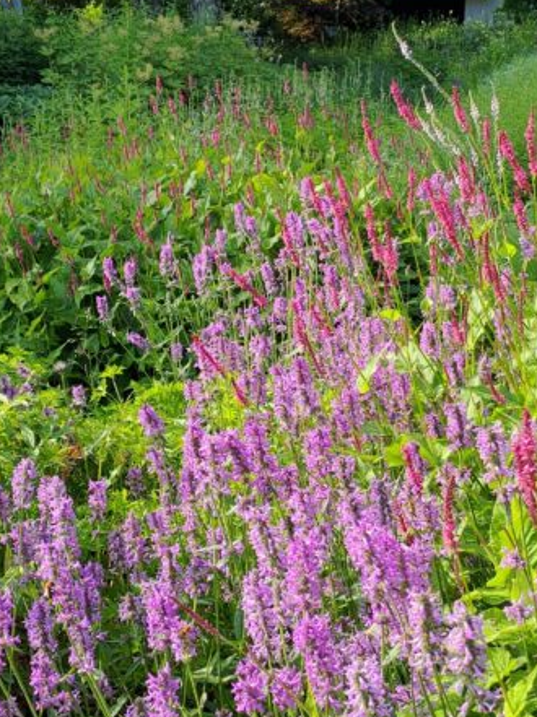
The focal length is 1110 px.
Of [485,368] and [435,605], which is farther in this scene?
[485,368]

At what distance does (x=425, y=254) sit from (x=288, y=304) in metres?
1.47

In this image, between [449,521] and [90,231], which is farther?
[90,231]

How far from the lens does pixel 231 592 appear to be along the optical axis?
2.57 meters

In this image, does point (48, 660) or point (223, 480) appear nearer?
point (48, 660)

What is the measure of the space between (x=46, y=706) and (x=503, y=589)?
932mm

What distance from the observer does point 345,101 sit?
1031cm

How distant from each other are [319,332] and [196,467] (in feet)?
2.93

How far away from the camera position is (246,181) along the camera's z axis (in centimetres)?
591

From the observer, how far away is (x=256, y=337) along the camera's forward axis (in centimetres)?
349

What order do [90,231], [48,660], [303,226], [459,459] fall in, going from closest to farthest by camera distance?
[48,660] → [459,459] → [303,226] → [90,231]

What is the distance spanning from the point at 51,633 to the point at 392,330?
1414 millimetres

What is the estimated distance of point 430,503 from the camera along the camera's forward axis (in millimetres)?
2143

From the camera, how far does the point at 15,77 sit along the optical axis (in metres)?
15.3

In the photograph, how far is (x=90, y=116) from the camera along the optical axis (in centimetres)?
889

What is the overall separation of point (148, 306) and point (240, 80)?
8.12 metres

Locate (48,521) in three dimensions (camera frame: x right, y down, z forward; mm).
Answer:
(-423, 312, 2191)

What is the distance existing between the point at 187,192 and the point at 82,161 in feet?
2.81

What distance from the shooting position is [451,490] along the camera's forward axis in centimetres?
205

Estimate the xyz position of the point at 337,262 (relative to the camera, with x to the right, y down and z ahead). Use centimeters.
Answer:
(23, -31, 360)

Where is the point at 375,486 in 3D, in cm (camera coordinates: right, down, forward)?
(20, 24, 212)

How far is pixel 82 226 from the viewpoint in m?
5.55

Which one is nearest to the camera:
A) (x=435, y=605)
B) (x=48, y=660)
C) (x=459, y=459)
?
(x=435, y=605)
